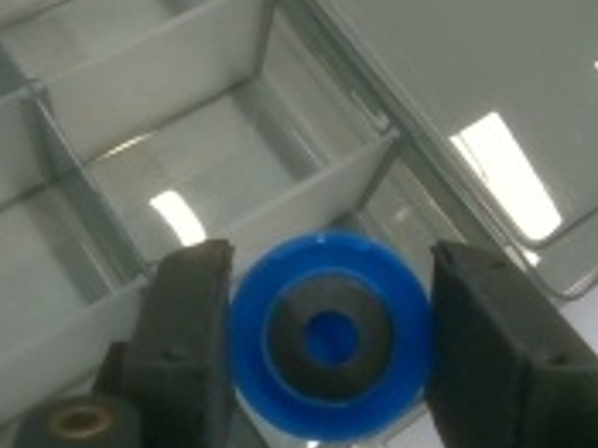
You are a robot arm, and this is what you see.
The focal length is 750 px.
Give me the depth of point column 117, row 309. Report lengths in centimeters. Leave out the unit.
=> 14.3
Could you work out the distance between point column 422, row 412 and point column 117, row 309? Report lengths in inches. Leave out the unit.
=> 3.2
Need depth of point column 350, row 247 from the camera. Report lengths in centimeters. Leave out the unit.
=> 8.7
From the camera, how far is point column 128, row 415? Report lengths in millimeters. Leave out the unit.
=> 65
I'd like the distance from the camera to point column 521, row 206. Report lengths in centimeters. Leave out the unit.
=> 20.6
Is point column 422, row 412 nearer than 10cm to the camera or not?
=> Nope.
